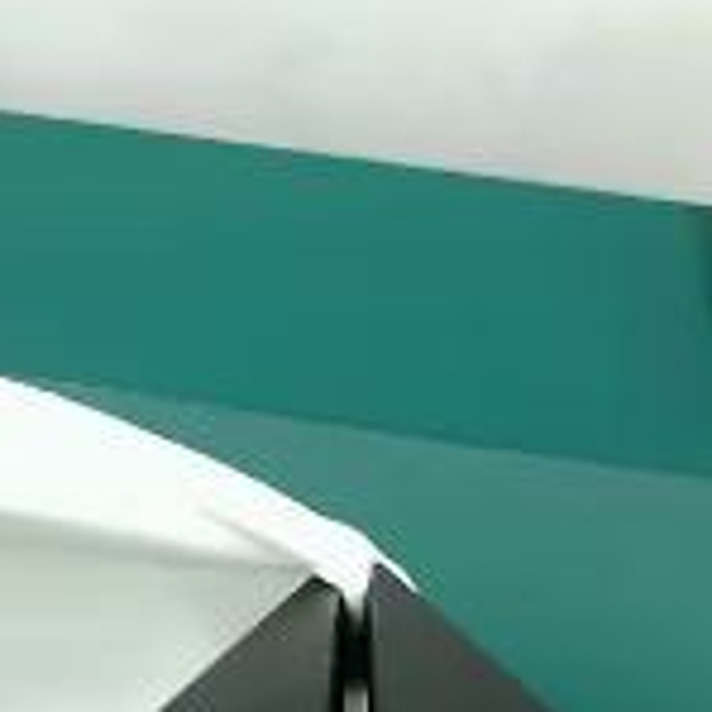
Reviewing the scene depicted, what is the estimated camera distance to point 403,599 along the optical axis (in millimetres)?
149

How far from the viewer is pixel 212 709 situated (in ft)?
0.37

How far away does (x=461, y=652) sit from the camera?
0.426 ft

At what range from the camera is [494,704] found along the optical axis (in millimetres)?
115

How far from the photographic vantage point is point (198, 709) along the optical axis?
0.373 feet

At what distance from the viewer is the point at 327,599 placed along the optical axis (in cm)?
14.9
